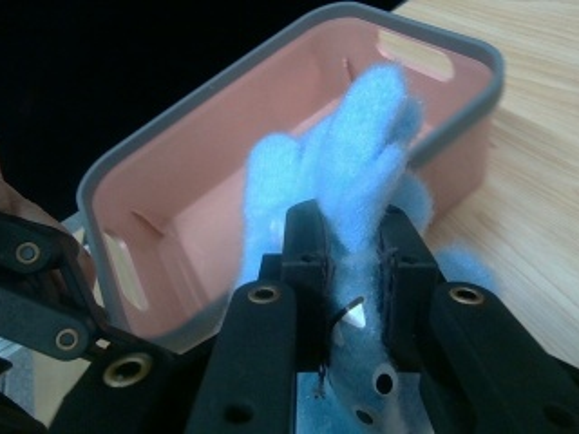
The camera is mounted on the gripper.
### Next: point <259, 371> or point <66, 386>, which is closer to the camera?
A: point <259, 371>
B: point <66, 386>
A: point <259, 371>

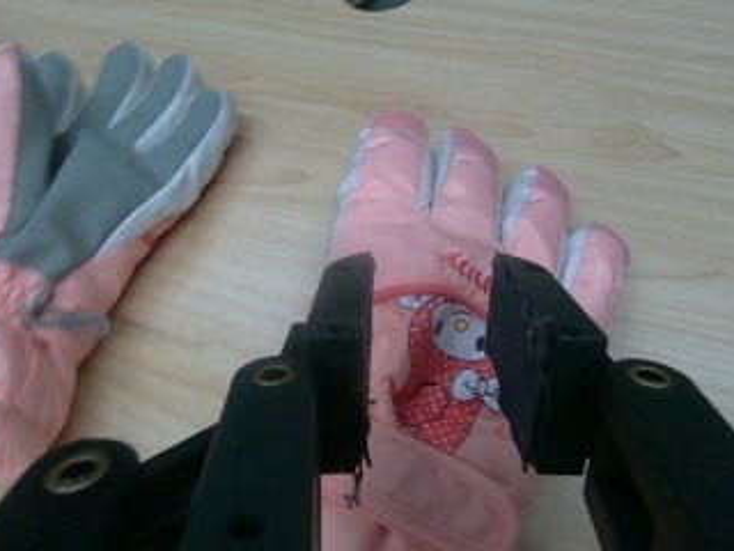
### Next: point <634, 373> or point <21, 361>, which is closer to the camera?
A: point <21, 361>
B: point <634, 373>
B: point <634, 373>

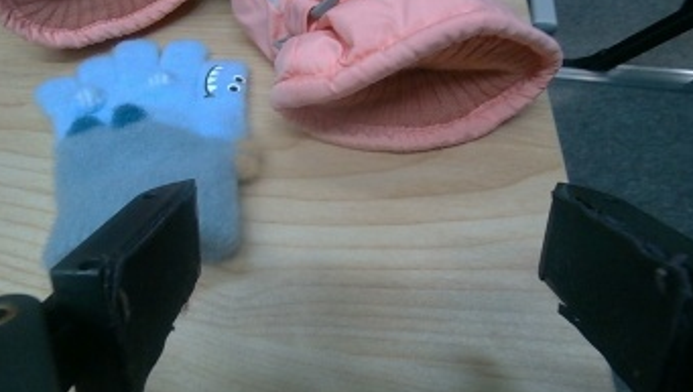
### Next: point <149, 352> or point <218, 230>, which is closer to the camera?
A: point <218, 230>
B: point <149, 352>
B: point <149, 352>

